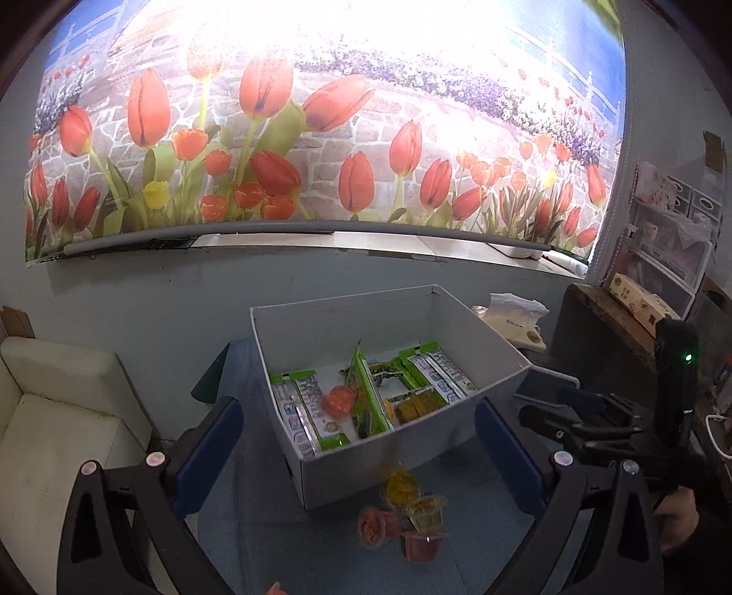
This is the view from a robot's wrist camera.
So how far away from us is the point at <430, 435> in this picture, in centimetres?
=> Maybe 24.7 cm.
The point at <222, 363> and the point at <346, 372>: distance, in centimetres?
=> Just about 26.0 cm.
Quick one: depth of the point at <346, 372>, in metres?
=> It's roughly 0.400 m from the lens.
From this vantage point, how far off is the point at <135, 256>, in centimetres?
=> Somewhere near 41.3 cm.
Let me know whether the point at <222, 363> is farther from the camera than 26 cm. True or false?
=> true
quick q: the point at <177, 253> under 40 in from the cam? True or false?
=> true
